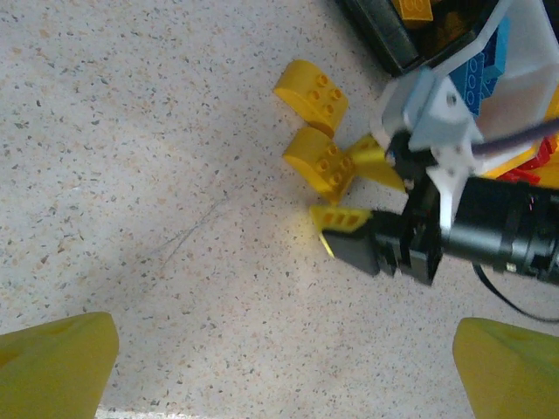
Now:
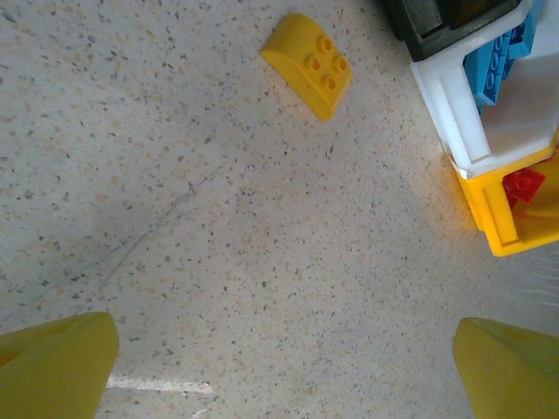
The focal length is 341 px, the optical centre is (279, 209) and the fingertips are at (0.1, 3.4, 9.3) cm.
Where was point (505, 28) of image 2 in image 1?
[470, 55]
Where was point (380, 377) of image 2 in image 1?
[402, 369]
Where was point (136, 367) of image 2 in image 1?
[188, 337]
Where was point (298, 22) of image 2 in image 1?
[300, 66]
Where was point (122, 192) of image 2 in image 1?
[175, 197]
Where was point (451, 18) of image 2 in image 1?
[426, 51]
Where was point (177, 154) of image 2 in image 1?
[214, 168]
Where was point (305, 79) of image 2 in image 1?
[309, 108]
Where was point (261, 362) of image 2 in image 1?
[289, 343]
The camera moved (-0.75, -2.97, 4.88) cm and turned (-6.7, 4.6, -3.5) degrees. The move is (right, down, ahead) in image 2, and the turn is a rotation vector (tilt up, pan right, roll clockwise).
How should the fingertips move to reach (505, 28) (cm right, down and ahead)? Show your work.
Match in image 1: (470, 55)
Lens distortion: small
Without the rotation = (470, 55) rotated by (6.7, -4.6, 3.5) degrees = (456, 24)
Parallax in x = 456 − 505 = -49 px
Pixels from centre = 456 − 279 = 177 px
Depth = (focal length × move right − pixels from centre × move ahead) ÷ parallax = (341 × (-0.75) − 177 × 4.88) ÷ (-49) = (-255.75 − 863.76) ÷ (-49) = -1119.51 ÷ (-49) = 22.8 cm
Right of the camera ≈ 15.3 cm
Down from the camera ≈ -12.2 cm
From the fingertips = (right, down, depth) − fingertips = (15.3, -12.2, 22.8) − (0.1, 3.4, 9.3) = (15.2, -15.6, 13.5) cm
Is that point where the fingertips would close? no
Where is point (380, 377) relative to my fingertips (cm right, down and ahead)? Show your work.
Match in image 1: (402, 369)
Lens distortion: small
Without the rotation = (402, 369) rotated by (6.7, -4.6, 3.5) degrees = (359, 325)
Parallax in y = 325 − 377 = -52 px
Pixels from centre = 325 − 209 = 116 px
Depth = (focal length × move down − pixels from centre × move ahead) ÷ parallax = (341 × (-2.97) − 116 × 4.88) ÷ (-52) = (-1012.77 − 566.08) ÷ (-52) = -1578.85 ÷ (-52) = 30.4 cm
Right of the camera ≈ 9.1 cm
Down from the camera ≈ 15.2 cm
From the fingertips = (right, down, depth) − fingertips = (9.1, 15.2, 30.4) − (0.1, 3.4, 9.3) = (9.0, 11.8, 21.1) cm
Is that point where the fingertips would close? no
